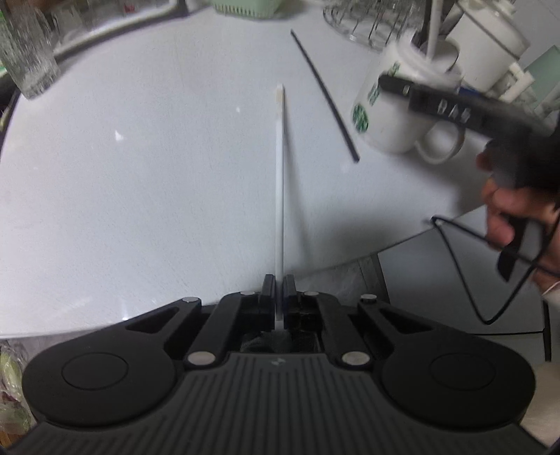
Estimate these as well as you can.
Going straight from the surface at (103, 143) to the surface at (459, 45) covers 0.600 metres.
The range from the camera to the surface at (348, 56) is 0.332 metres.
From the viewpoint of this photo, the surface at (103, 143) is 0.232 metres away.
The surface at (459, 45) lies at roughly 0.328 metres from the camera.
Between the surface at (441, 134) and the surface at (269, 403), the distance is 0.389 metres.
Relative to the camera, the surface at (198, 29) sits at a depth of 0.312 metres.
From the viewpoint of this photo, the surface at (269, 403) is 0.045 metres away.
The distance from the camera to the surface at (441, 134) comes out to 0.311 metres.
